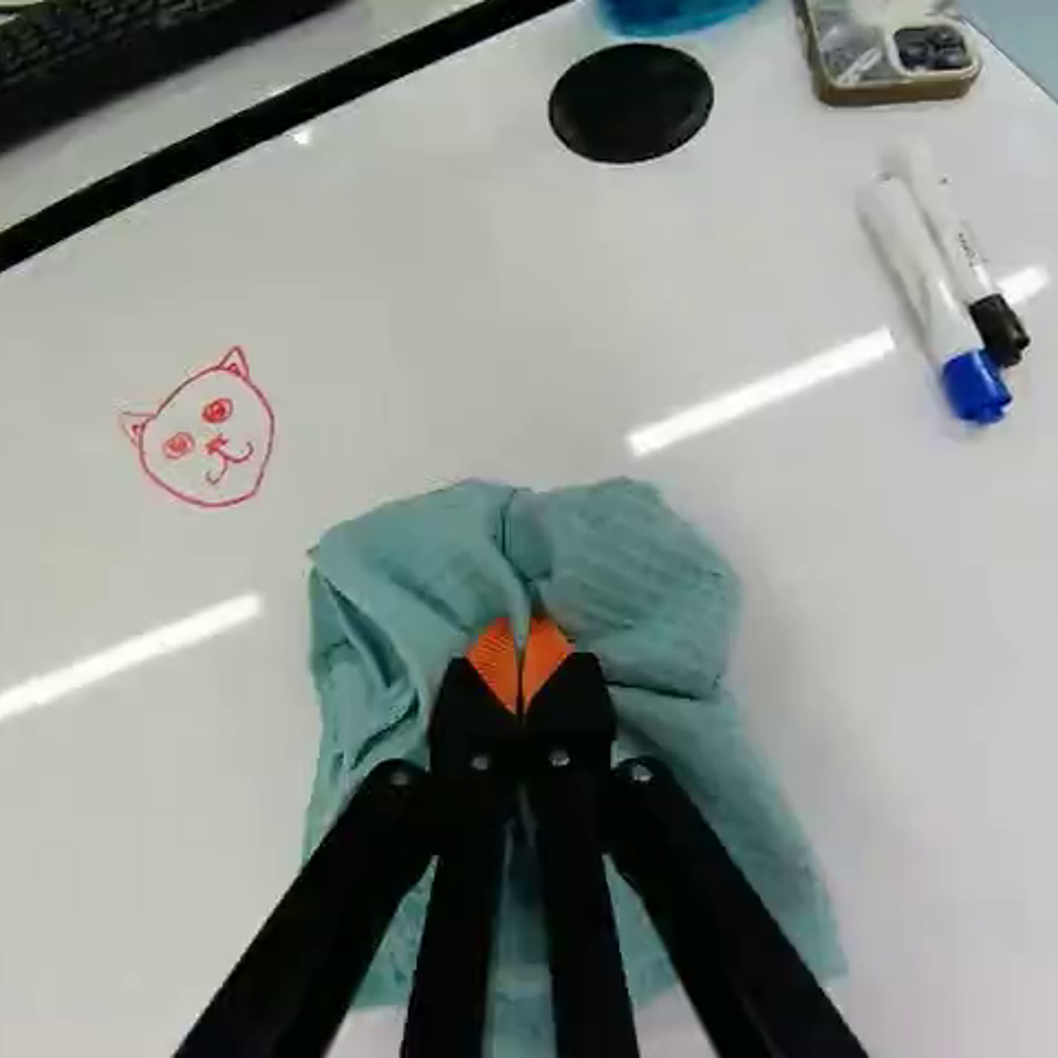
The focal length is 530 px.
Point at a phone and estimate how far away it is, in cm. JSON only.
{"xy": [876, 54], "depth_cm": 26.5}
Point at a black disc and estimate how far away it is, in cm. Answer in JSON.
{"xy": [631, 100], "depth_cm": 29.0}
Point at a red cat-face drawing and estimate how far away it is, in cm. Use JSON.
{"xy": [203, 446], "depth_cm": 27.2}
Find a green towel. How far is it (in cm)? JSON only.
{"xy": [411, 578], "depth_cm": 19.4}
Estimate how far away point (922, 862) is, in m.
0.184
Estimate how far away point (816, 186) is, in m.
0.263
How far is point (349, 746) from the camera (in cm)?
18.5
